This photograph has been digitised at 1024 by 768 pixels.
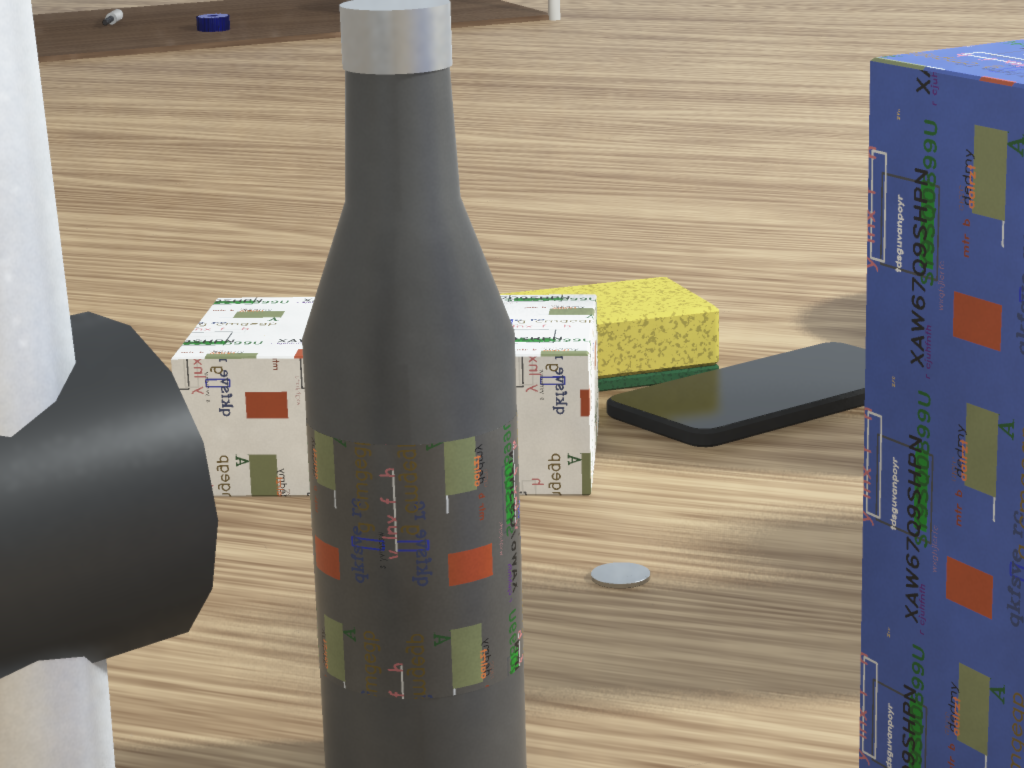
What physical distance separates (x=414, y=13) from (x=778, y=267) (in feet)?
2.341

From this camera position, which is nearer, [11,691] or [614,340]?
[11,691]

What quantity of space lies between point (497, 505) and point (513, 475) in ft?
0.038

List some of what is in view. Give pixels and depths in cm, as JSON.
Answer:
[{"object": "bottle", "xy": [412, 430], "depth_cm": 63.6}]

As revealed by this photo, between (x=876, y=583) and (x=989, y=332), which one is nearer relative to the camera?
(x=989, y=332)

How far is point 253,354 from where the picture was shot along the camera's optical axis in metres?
0.940

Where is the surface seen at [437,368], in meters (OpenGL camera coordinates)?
(-0.020, 0.004, -0.633)

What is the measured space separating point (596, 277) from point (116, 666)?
564mm

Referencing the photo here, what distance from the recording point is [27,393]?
18.59 inches

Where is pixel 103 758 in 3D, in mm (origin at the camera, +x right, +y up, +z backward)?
(-88, -81, -506)

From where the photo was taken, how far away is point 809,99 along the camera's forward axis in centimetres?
185.1

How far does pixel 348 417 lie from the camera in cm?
64.0

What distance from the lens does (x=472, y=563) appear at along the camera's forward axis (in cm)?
65.2

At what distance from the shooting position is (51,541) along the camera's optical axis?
18.48 inches

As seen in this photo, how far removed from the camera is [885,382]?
58.1cm

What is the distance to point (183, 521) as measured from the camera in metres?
0.489

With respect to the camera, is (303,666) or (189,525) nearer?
(189,525)

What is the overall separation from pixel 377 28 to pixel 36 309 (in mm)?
179
